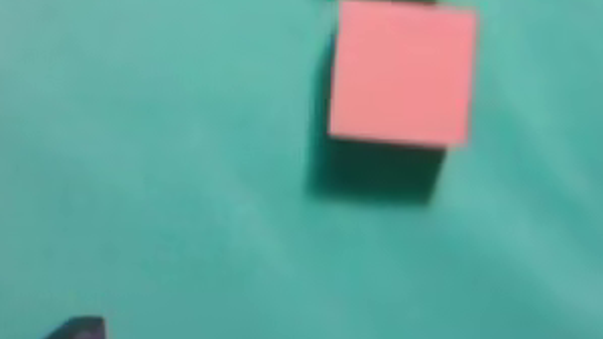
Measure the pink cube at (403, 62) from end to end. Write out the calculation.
Physical size ~ 3.1 cm
Edges: (396, 144), (409, 5)
Size in the image = sqrt((409 - 396)**2 + (144 - 5)**2) = 140 px
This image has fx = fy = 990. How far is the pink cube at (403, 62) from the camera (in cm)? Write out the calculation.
Distance = focal length * physical size / size in the image = 990 * 3.1 / 140 = 21.9 cm
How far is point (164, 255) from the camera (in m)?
0.25
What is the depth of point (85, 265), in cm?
24.6
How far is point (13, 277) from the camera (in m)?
0.25
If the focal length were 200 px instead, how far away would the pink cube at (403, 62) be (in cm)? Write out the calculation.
Distance = focal length * physical size / size in the image = 200 * 3.1 / 140 = 4.4 cm
